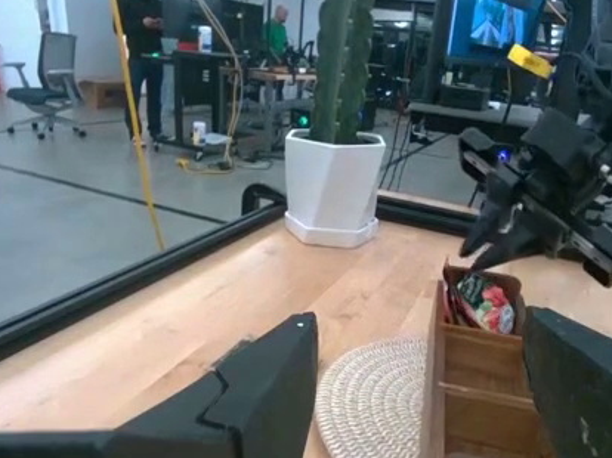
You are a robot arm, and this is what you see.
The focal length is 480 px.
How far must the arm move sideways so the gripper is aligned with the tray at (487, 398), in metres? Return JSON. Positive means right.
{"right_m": 0.058}
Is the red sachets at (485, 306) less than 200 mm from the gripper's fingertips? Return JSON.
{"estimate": false}
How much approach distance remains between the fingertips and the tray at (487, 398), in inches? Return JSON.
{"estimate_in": 5.6}
